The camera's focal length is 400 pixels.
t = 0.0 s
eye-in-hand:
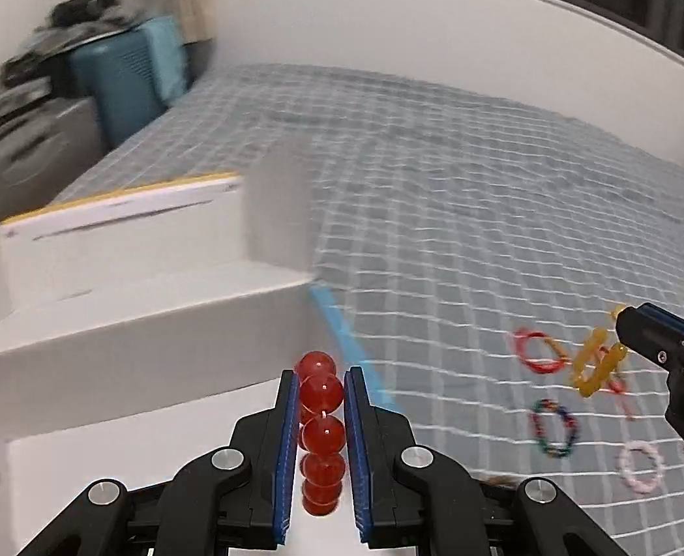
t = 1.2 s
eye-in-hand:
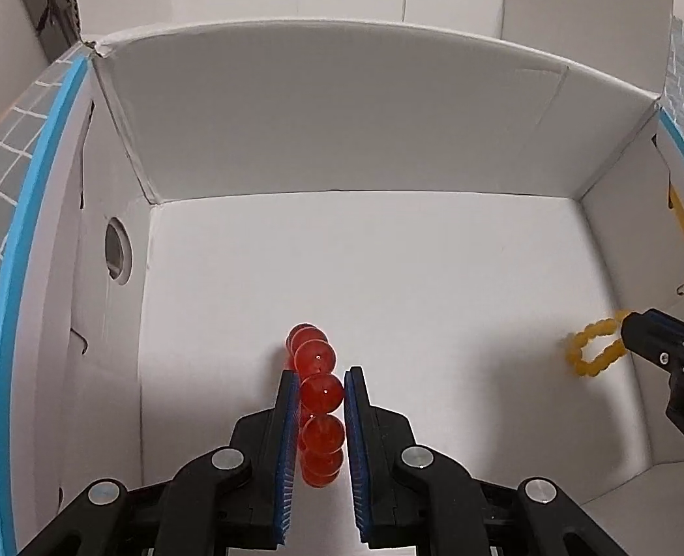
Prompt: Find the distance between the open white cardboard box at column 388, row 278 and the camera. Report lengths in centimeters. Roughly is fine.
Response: ~23 cm

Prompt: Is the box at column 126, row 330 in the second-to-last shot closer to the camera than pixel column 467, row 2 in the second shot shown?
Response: yes

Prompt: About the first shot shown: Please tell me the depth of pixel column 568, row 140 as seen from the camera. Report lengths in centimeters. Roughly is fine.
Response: ~94 cm

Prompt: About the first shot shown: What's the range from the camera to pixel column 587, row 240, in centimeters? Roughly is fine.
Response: ~69 cm

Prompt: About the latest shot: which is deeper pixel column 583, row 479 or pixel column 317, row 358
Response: pixel column 583, row 479

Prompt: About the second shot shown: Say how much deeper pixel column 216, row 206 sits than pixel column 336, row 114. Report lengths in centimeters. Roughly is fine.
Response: ~4 cm

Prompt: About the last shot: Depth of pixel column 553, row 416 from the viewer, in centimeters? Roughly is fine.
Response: ~21 cm

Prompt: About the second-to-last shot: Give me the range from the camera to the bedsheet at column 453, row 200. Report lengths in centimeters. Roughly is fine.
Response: ~72 cm

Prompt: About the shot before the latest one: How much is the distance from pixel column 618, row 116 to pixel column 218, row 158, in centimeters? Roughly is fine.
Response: ~122 cm

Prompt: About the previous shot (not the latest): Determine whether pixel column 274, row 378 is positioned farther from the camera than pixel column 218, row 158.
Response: no

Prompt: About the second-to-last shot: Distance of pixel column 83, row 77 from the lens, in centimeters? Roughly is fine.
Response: ~71 cm

